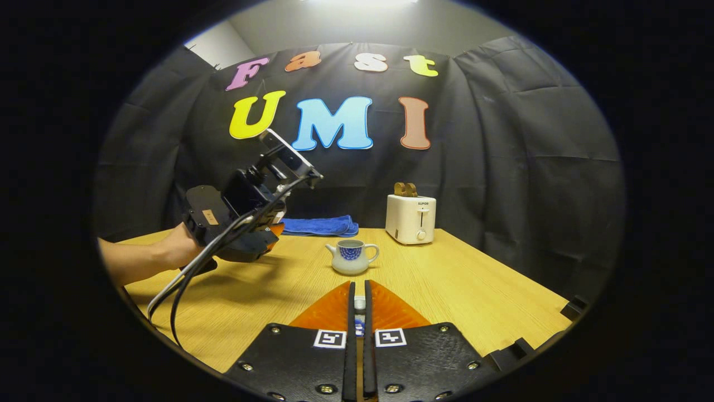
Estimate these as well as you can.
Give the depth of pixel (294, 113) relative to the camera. Roughly 27.5 inches.
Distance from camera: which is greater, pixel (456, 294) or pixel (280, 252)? Pixel (280, 252).
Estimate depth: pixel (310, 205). Maybe 29.8 inches.
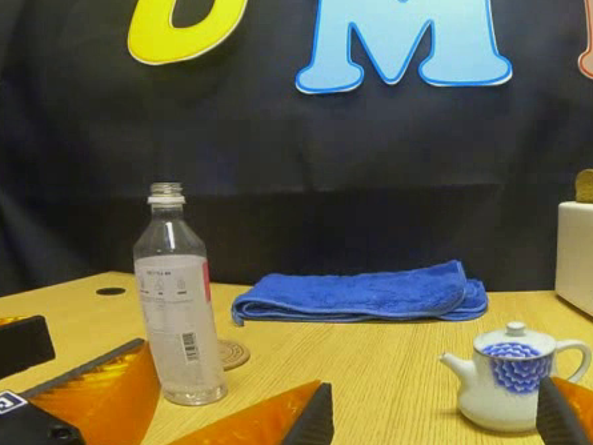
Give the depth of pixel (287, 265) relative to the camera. Roughly 26.5 inches.
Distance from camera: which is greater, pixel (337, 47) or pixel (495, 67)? Pixel (337, 47).
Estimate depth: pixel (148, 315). Maybe 12.0 inches.
